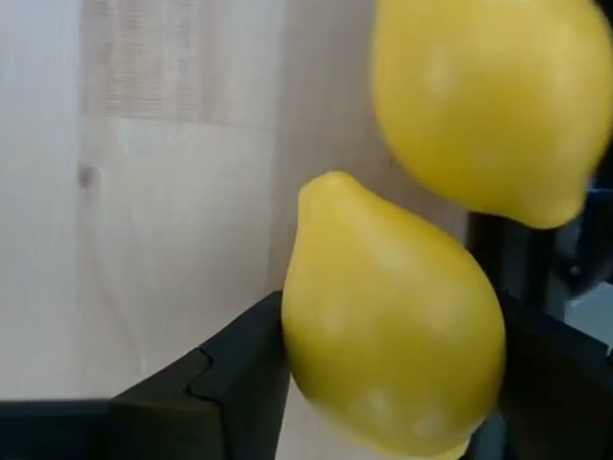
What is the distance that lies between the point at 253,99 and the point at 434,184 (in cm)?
5.0

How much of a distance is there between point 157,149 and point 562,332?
9.6 cm

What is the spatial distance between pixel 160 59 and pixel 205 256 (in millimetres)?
48

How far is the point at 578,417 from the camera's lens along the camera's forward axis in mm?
58

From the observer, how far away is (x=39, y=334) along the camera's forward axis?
0.117 m

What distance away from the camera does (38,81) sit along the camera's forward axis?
10.9 cm

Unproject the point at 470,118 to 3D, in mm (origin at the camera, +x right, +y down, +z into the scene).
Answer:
(28, -19, 75)

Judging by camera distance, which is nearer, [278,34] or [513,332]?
[513,332]

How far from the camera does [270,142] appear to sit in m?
0.111

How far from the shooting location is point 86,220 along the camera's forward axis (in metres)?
0.113

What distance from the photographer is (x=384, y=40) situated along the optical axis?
8.3 centimetres

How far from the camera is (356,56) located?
0.355 feet

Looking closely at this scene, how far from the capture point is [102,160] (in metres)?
0.112

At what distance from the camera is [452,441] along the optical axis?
0.258ft

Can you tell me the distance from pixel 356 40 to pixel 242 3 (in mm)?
28

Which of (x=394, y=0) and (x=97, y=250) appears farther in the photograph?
(x=97, y=250)

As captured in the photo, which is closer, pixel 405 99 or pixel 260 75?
pixel 405 99

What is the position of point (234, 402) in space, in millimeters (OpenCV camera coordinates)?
(-10, 24, 63)

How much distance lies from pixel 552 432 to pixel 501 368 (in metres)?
0.015

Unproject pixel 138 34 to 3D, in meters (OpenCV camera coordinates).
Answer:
(-0.039, -0.046, 0.108)

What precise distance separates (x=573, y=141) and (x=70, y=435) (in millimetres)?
79
